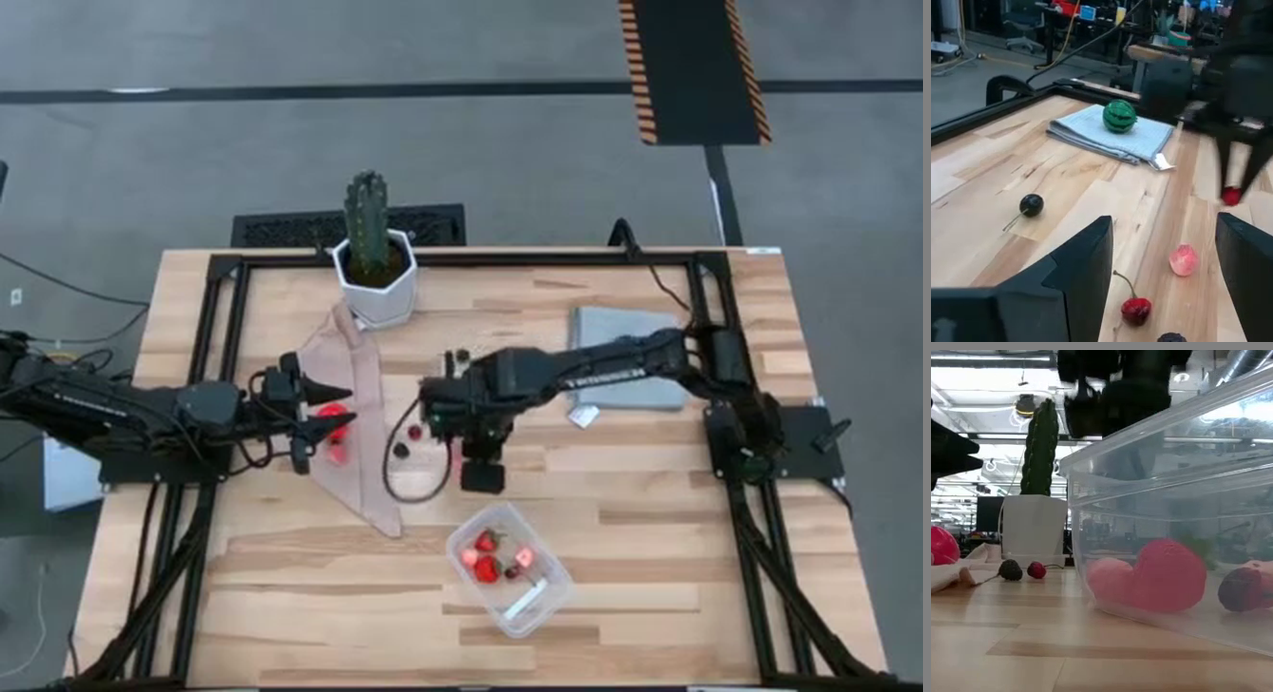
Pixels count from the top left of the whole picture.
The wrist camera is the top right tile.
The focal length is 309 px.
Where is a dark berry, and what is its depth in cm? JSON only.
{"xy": [1031, 205], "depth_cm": 32.6}
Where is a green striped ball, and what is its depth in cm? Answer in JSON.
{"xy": [1119, 116], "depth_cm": 54.8}
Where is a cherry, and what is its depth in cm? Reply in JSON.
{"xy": [1231, 197], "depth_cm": 29.0}
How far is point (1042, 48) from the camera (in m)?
4.35
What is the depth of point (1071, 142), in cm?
51.7
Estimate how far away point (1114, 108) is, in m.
0.55
